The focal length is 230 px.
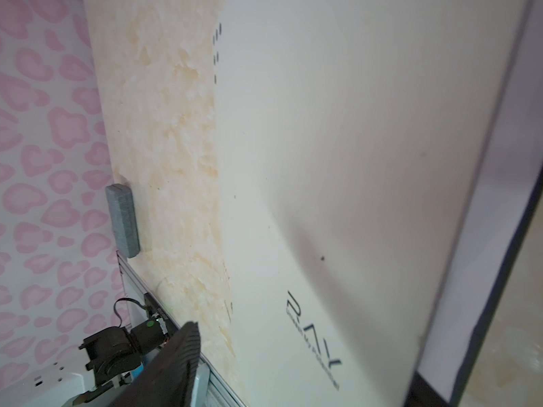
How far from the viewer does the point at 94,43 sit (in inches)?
18.86

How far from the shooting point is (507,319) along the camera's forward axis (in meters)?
0.130

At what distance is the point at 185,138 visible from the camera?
0.321 m

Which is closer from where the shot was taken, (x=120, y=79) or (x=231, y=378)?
(x=231, y=378)

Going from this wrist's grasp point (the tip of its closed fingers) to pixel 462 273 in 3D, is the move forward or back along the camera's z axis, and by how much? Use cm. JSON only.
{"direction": "forward", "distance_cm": 4.6}

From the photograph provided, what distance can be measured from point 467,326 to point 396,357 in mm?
57

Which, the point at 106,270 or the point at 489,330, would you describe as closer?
the point at 489,330

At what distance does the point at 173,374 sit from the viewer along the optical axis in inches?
2.84

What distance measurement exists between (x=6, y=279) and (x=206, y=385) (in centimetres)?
56.0

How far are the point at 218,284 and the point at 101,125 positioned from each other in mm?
557

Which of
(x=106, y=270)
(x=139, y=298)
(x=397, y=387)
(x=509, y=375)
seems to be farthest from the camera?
(x=106, y=270)

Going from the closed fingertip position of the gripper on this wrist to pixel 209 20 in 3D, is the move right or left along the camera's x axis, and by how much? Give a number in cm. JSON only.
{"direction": "left", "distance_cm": 6.5}

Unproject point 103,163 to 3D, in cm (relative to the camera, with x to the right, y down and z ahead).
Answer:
(-47.0, -10.4, 64.5)

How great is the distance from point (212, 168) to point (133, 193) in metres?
0.325

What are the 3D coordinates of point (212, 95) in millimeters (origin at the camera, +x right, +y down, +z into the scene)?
(-67, -115, 261)

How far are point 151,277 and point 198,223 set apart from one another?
314 mm

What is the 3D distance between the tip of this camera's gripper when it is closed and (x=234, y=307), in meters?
0.251

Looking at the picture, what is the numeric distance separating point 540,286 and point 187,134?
1.147 feet

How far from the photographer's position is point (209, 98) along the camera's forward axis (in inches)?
10.52

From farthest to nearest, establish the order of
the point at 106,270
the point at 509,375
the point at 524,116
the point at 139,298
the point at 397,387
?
the point at 106,270 > the point at 139,298 > the point at 509,375 > the point at 524,116 > the point at 397,387

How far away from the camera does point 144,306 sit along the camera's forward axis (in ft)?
1.968

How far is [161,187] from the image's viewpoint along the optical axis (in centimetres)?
40.8

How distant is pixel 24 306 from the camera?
0.607 metres

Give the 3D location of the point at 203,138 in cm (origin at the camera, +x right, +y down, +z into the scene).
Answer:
(-8.6, -7.7, 29.1)

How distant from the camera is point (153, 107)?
1.191ft

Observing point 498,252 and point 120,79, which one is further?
point 120,79

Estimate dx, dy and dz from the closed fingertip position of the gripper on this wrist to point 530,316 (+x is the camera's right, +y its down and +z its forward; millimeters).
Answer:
(143, 8, 29)
